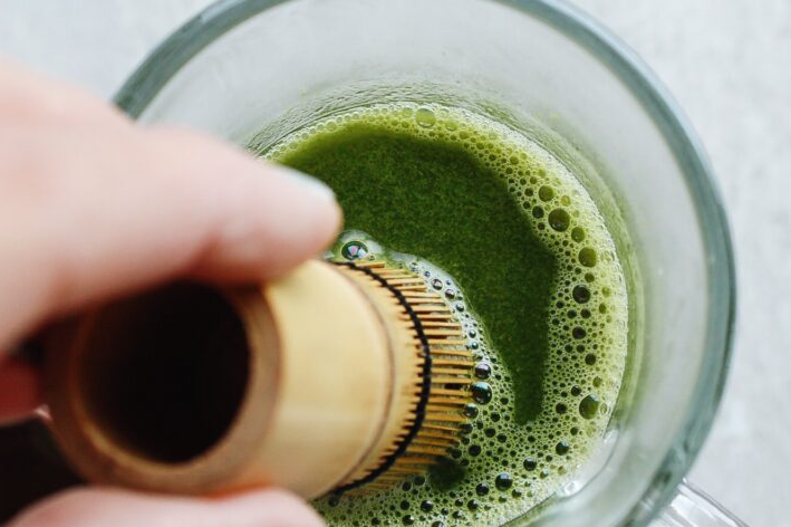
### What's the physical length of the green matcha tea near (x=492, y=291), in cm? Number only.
6.6

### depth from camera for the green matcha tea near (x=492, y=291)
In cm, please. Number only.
25.4

